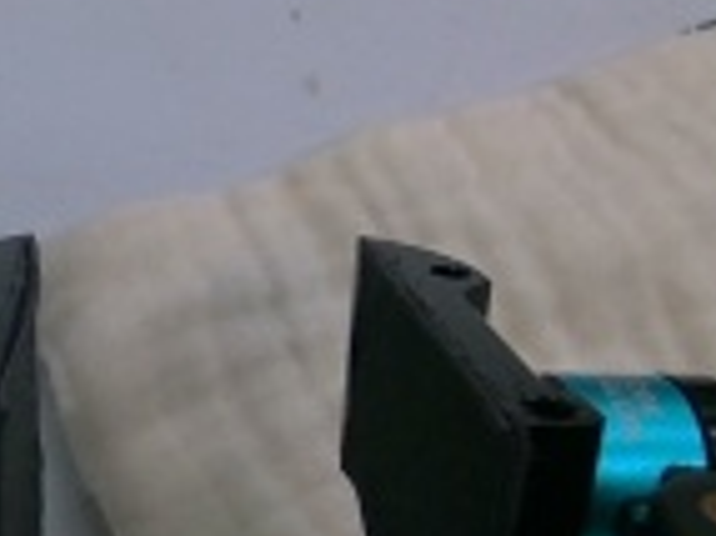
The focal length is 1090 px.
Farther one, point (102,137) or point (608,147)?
point (608,147)
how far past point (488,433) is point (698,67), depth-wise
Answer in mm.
108
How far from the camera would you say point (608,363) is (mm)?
150
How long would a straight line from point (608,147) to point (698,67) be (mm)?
27
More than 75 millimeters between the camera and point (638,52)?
Yes.
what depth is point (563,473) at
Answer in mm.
75
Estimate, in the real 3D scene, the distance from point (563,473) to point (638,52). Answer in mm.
120
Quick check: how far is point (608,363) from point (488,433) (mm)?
76
